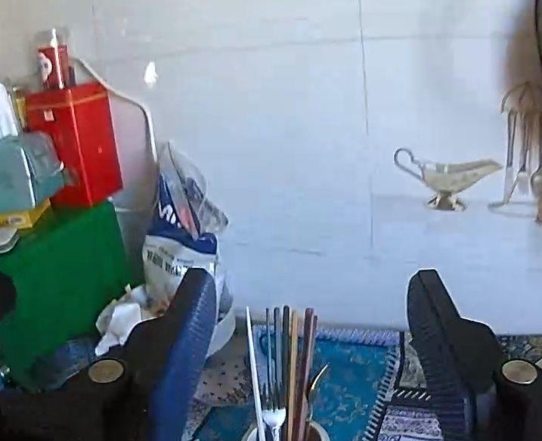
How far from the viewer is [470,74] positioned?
18.86 inches

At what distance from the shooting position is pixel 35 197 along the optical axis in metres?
0.618

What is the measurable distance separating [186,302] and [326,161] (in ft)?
1.664

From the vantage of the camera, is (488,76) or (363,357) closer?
(488,76)

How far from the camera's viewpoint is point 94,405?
0.078 metres

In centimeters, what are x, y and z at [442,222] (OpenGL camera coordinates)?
(21.7, -0.5, -56.7)

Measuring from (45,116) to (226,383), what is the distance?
49.8 centimetres

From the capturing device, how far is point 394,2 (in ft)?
1.578

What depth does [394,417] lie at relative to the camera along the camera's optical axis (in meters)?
0.570

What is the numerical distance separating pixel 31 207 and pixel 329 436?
0.515 m

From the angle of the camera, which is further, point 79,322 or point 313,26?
point 79,322

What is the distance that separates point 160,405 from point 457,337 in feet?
0.201

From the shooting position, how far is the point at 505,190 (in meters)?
0.516

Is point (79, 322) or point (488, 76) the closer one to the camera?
point (488, 76)

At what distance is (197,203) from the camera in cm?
59.6

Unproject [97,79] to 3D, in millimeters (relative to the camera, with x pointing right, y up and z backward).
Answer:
(-291, 224, -709)

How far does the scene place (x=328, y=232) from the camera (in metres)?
0.645

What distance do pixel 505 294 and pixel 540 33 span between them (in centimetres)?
34.0

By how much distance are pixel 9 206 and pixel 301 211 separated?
42.9 centimetres

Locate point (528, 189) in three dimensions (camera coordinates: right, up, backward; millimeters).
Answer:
(308, 31, -502)

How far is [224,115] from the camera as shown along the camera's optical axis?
640mm

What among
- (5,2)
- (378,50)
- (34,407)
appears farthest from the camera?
(5,2)

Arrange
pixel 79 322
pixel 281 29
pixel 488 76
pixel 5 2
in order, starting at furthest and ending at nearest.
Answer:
1. pixel 5 2
2. pixel 79 322
3. pixel 281 29
4. pixel 488 76
